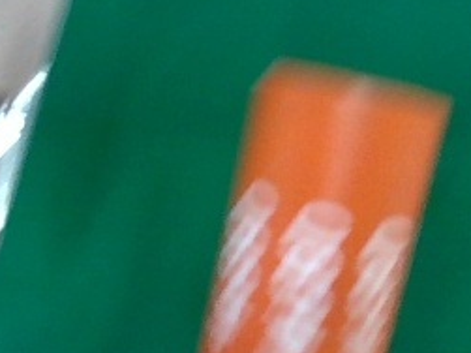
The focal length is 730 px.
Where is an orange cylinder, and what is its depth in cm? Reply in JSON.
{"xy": [338, 151], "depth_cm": 17.2}
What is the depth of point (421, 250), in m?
0.198
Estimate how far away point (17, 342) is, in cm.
19.7
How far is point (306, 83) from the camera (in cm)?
18.9
